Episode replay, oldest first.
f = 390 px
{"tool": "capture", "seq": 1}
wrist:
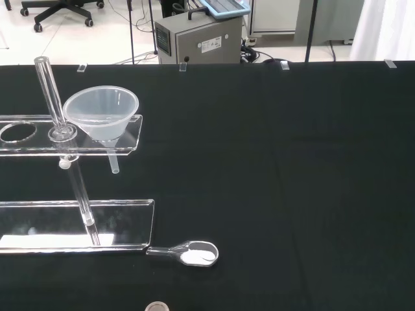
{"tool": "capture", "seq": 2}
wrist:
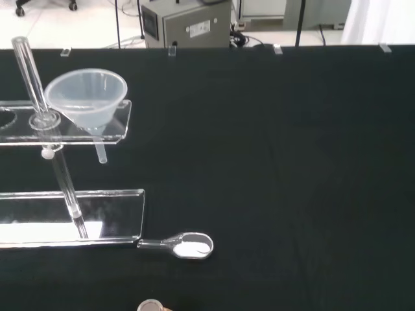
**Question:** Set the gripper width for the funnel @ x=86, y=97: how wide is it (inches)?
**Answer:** About 3.1 inches.

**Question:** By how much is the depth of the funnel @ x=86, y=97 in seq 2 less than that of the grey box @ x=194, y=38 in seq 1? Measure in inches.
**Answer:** 51.0 inches.

